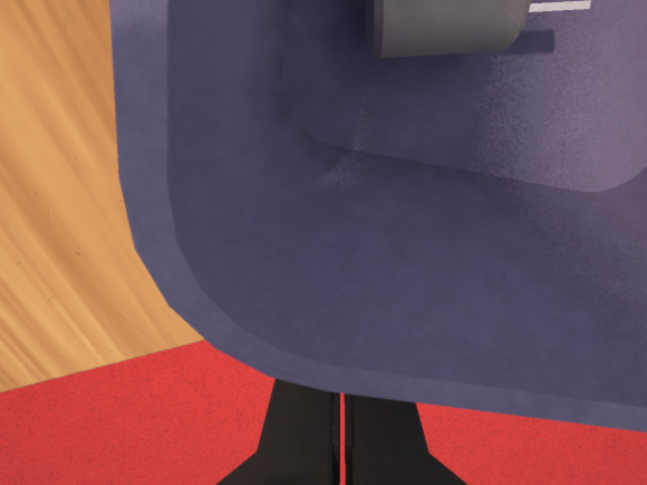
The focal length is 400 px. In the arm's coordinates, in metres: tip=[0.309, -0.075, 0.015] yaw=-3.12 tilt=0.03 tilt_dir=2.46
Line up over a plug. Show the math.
Plug: at (450, 3)
Spot straight below the gripper: (339, 237)
Gap right in the picture ≈ 0.020 m
Gap up in the picture ≈ 0.064 m
Picture right, in the arm's axes = (cos(yaw), sin(yaw)) = (cos(-3.12), sin(-3.12)) = (-1.000, -0.022)
Picture up, in the arm's axes = (-sin(yaw), cos(yaw)) = (0.022, -1.000)
Move = gap right * picture right + gap up * picture up = 0.020 * (-1.000, -0.022) + 0.064 * (0.022, -1.000) = (-0.019, -0.064) m
Goal = tip + move = (0.309, -0.075) + (-0.019, -0.064) = (0.290, -0.139) m
Distance to move = sqrt((-0.019)^2 + (-0.064)^2) = 0.067 m
Lined up before moving (within 0.02 m)? 0.067 >= 0.02, so no
